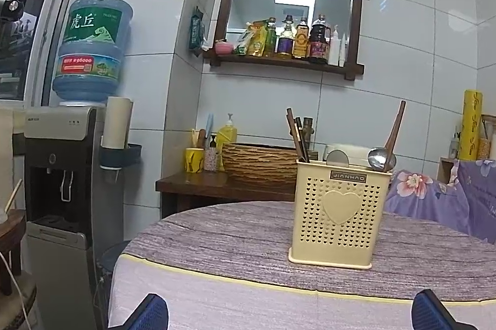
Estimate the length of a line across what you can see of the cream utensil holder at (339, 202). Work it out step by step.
True size ≈ 13.1 cm
Edges: (294, 211), (380, 220)
Size in the image = √((380 - 294)² + (220 - 211)²) = 86 px
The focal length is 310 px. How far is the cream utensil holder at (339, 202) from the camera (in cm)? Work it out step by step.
Depth = focal length × true size / size in the image = 310 × 13.1 / 86 = 47.2 cm
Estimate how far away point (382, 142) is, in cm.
146.6
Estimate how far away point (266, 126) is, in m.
1.437
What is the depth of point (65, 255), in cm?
82.9
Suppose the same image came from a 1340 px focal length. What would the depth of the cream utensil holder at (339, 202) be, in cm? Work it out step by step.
Depth = focal length × true size / size in the image = 1340 × 13.1 / 86 = 204.1 cm
